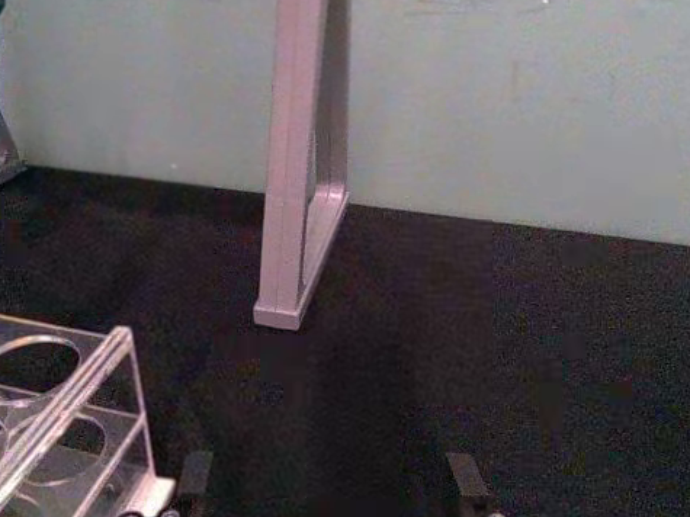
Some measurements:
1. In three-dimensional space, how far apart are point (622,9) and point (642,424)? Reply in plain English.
About 0.257 meters, straight-line.
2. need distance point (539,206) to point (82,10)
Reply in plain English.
It's about 0.373 meters.
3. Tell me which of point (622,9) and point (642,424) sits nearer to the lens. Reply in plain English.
It looks like point (642,424) is nearer.
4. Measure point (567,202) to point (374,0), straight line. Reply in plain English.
Just about 0.200 meters.
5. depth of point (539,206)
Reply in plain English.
About 0.440 meters.
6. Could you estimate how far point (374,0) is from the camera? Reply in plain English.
I'd estimate 0.392 meters.
